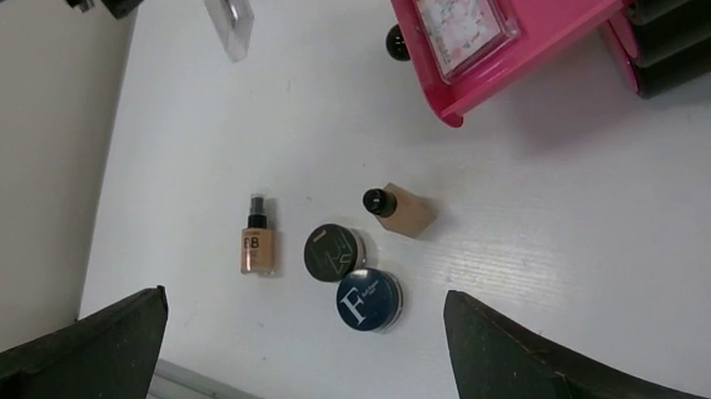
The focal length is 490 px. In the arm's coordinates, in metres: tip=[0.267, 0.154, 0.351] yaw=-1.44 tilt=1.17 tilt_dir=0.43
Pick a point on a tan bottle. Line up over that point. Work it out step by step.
Tan bottle: at (403, 212)
Going straight down, the gripper lands at: (542, 328)
Offset right in the picture ≈ -0.096 m
Offset up in the picture ≈ 0.101 m
Picture right, in the arm's axes = (cos(yaw), sin(yaw)) = (cos(-1.44), sin(-1.44)) = (0.130, -0.991)
Picture up, in the arm's axes = (-sin(yaw), cos(yaw)) = (0.991, 0.130)
Move = offset right × picture right + offset up × picture up = -0.096 × (0.130, -0.991) + 0.101 × (0.991, 0.130) = (0.088, 0.108) m
New position = tip + move = (0.267, 0.154) + (0.088, 0.108) = (0.355, 0.262) m
Distance to move = √(0.088² + 0.108²) = 0.139 m
Lined up to begin with (within 0.02 m)? 0.139 ≥ 0.02, so no
